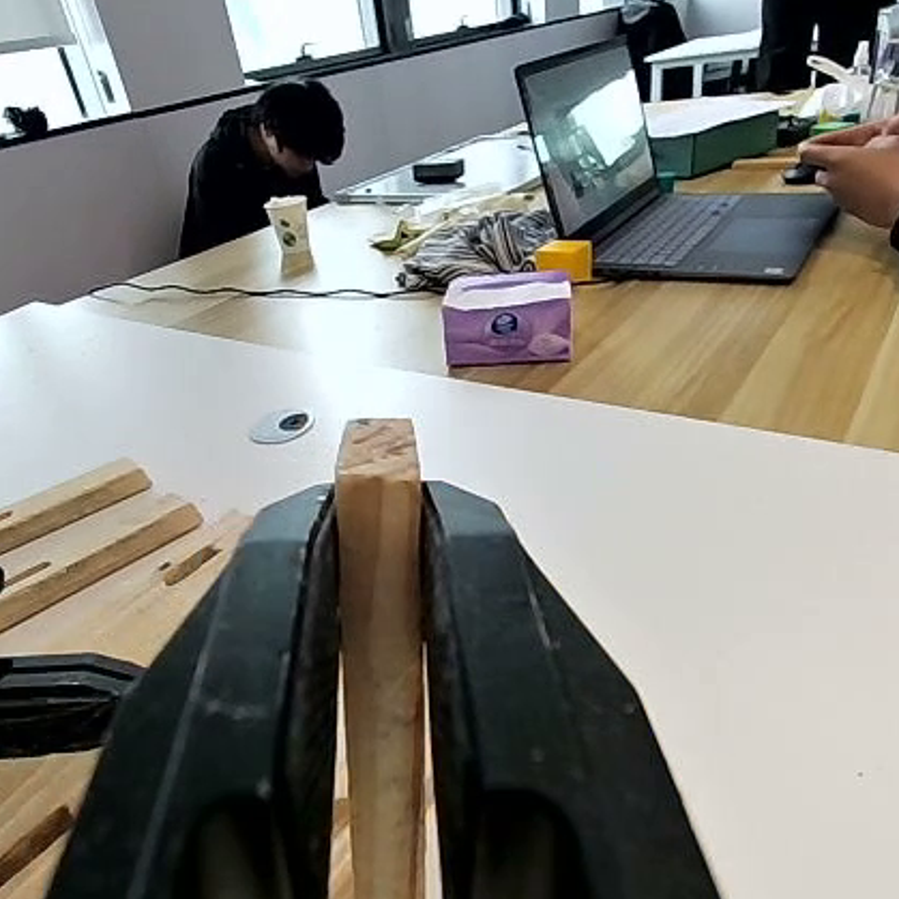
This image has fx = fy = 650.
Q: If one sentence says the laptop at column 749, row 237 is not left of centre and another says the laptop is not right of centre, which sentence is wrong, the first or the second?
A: the second
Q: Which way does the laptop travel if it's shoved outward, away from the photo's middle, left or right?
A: right
